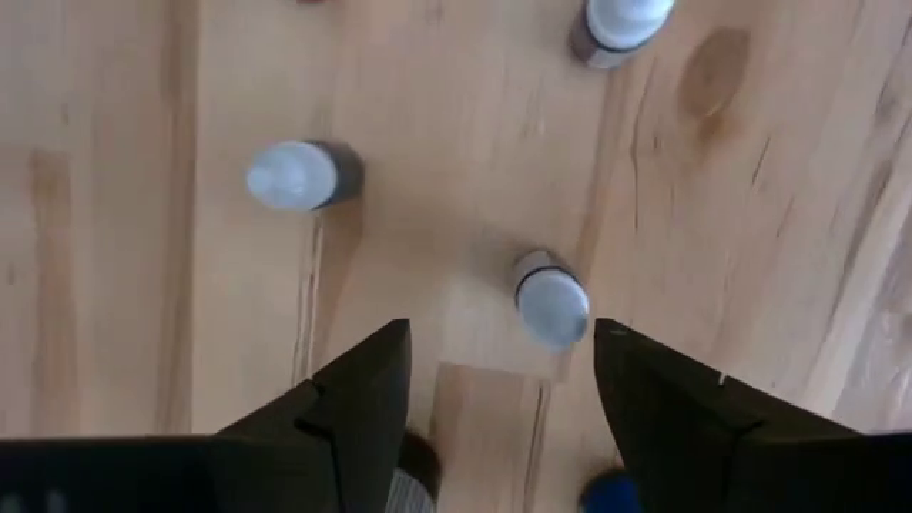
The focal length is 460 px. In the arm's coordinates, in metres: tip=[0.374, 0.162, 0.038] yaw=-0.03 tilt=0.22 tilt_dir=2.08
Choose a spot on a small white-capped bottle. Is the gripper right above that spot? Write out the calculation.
Small white-capped bottle: pixel (550, 302)
Going straight down, the gripper lands at: (510, 293)
Offset right in the picture ~ 0.010 m
Offset up in the picture ~ 0.006 m
Picture right, in the arm's axes = (cos(yaw), sin(yaw)) = (cos(-0.03), sin(-0.03)) = (1.000, -0.030)
Picture up, in the arm's axes = (-sin(yaw), cos(yaw)) = (0.030, 1.000)
Move = offset right * picture right + offset up * picture up = 0.010 * (1.000, -0.030) + 0.006 * (0.030, 1.000) = (0.010, 0.006) m
New position = tip + move = (0.374, 0.162) + (0.010, 0.006) = (0.384, 0.168) m
Length of the move = sqrt(0.010**2 + 0.006**2) = 0.012 m
Lined up (within 0.02 m)? 0.012 < 0.02, so yes
